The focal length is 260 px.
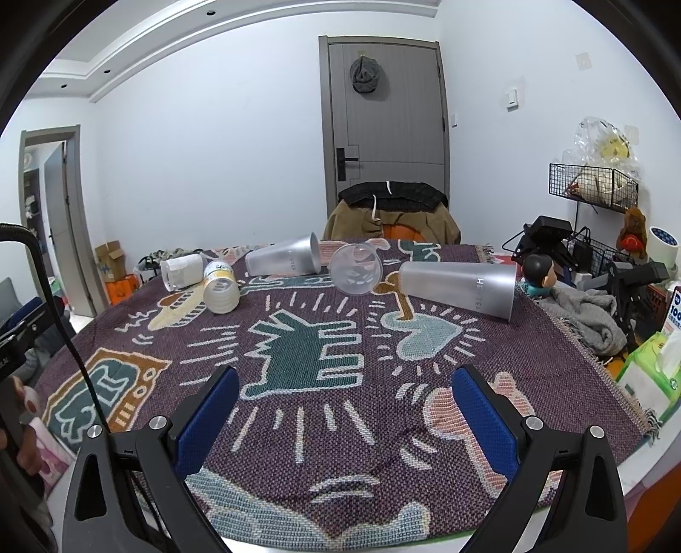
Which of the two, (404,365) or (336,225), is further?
(336,225)

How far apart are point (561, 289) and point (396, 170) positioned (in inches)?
61.61

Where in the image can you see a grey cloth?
(592, 319)

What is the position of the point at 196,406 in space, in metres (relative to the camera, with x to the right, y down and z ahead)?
(-0.051, 0.039, 0.073)

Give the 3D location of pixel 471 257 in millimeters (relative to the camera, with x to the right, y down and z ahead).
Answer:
(296, -81, 559)

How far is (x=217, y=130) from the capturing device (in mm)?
1494

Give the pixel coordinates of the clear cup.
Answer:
(356, 269)

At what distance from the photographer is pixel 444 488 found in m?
0.142

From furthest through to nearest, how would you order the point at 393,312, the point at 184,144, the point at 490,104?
1. the point at 184,144
2. the point at 490,104
3. the point at 393,312

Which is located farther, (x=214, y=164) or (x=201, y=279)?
(x=214, y=164)

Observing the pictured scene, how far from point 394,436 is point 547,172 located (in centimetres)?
101.9

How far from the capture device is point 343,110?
1474 millimetres

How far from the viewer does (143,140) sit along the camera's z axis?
1440 millimetres

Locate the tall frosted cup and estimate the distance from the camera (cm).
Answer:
(460, 287), 35.4 cm

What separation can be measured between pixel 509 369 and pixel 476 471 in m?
0.131

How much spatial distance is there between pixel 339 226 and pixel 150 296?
852 millimetres

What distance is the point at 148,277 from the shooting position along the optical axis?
1816 mm

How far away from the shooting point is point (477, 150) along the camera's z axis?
1.183 m

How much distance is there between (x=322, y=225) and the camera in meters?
1.836

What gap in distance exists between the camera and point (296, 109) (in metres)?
1.466
